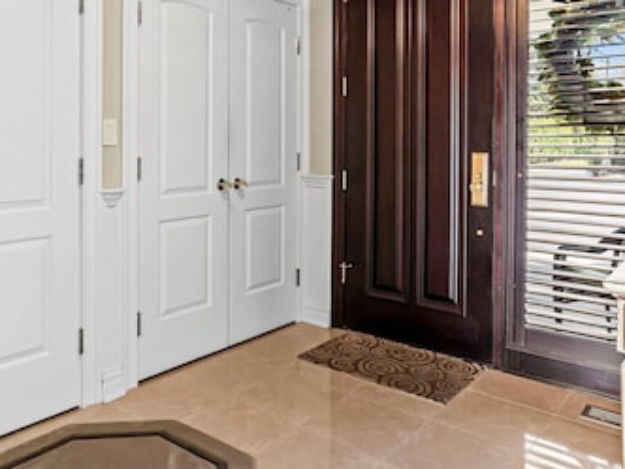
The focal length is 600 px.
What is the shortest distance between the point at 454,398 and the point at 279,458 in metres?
0.98

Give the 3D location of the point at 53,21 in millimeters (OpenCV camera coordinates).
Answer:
(-1131, -929, 2506)

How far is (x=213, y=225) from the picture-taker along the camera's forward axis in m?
3.46

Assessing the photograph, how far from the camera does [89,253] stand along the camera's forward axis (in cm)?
278

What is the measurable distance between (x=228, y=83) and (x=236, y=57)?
171 millimetres

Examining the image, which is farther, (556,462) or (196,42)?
(196,42)

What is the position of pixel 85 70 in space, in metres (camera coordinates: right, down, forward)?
(-1.04, -0.75, 2.65)

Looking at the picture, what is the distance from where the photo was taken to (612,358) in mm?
3002

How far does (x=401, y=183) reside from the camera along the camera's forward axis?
3.61 m

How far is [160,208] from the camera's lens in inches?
124

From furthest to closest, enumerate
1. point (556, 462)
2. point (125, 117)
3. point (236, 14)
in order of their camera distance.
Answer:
1. point (236, 14)
2. point (125, 117)
3. point (556, 462)

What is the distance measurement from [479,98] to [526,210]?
25.3 inches

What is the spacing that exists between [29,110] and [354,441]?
1.95 m

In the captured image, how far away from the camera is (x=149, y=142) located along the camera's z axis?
304 centimetres

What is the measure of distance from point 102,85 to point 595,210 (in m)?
2.43

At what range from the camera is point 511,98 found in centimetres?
315

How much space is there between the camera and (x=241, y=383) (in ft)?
10.4

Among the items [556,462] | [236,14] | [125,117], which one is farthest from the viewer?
[236,14]

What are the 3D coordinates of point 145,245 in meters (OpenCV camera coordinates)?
(-0.86, 0.05, 3.08)

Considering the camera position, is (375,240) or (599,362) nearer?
(599,362)

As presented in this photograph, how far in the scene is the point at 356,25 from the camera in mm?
3711

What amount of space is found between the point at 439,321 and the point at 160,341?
1.57m
